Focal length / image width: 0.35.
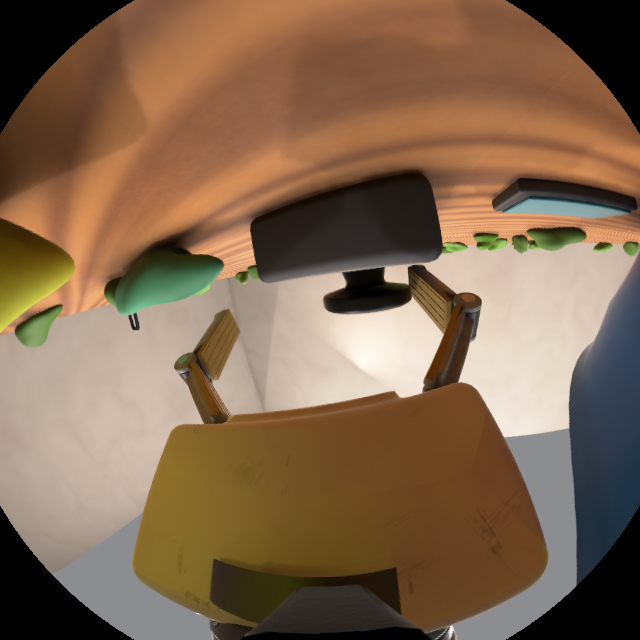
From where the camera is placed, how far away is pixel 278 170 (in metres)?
0.07

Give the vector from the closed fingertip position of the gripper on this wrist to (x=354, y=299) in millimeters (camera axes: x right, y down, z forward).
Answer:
(22, 3, -39)

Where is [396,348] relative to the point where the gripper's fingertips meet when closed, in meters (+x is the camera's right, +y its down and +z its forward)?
(0.683, 0.270, 1.726)

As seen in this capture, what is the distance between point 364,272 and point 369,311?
0.03 m

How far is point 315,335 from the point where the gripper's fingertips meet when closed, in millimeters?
2083

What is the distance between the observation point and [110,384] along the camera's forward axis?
4.197 ft

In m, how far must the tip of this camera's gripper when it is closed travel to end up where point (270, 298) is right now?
2.28

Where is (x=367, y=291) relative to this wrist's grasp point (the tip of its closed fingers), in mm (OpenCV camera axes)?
(31, -2, -34)

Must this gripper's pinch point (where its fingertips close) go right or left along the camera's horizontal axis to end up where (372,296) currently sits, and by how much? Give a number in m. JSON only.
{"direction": "right", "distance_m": 0.032}

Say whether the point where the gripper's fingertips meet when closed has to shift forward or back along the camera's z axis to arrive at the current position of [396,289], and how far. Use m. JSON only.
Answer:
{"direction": "back", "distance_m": 0.037}

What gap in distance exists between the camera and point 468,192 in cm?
11.0

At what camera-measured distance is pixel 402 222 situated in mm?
88

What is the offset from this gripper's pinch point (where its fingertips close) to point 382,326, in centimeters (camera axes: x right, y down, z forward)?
(55.0, 7.3, 173.2)

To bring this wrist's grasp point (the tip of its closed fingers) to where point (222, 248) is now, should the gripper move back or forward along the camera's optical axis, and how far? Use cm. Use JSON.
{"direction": "forward", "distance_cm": 3.6}

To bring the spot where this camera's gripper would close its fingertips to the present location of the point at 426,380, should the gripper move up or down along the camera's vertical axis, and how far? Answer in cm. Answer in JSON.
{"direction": "down", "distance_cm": 3.8}

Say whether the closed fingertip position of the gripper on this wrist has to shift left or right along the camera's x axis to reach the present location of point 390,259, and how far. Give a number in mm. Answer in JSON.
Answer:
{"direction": "right", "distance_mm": 34}

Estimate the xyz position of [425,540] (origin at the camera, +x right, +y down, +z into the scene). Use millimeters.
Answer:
(18, 38, 21)

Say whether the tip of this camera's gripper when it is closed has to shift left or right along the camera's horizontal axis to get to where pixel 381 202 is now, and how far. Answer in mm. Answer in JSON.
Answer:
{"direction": "right", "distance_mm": 29}

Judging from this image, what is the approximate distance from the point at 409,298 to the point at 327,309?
0.06 meters
